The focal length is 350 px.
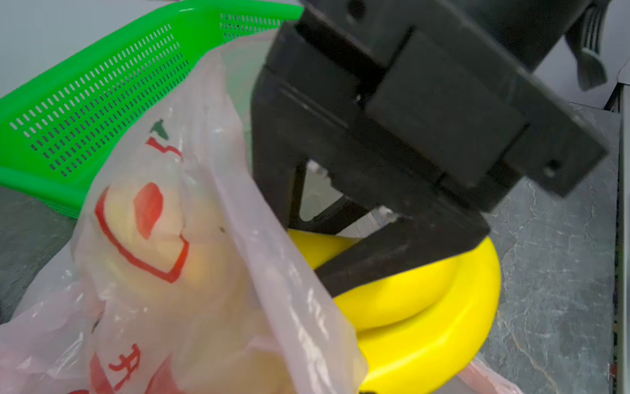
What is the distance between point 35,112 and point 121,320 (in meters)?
0.36

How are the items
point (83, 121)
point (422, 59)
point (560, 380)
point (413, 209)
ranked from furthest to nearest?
point (83, 121)
point (560, 380)
point (413, 209)
point (422, 59)

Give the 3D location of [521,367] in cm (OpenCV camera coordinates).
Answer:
(16.0, 12.3, 24.9)

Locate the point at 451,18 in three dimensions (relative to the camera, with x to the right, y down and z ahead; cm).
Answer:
(2.4, -2.9, 6.0)

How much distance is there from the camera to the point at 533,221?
341 millimetres

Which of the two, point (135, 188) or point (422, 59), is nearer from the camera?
point (422, 59)

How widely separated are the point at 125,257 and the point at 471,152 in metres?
0.13

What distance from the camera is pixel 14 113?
1.265 ft

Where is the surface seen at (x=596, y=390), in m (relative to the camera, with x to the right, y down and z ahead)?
(0.208, 0.134, 0.231)

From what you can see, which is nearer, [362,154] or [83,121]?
[362,154]

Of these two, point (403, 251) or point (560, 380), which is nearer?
point (403, 251)

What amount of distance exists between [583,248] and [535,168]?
327mm

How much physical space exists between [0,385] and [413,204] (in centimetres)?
23.5

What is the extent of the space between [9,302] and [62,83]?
0.730 ft

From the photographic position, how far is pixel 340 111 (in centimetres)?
7.7

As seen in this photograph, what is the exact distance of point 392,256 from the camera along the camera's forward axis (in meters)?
0.10

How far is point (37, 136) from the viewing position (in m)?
0.40

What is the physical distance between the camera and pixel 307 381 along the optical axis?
7.7 cm

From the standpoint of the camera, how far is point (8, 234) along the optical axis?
401 mm

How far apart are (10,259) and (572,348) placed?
1.719 ft

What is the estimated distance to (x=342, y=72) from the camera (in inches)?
2.87

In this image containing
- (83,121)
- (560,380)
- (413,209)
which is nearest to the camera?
(413,209)

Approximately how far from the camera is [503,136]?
6.9 cm
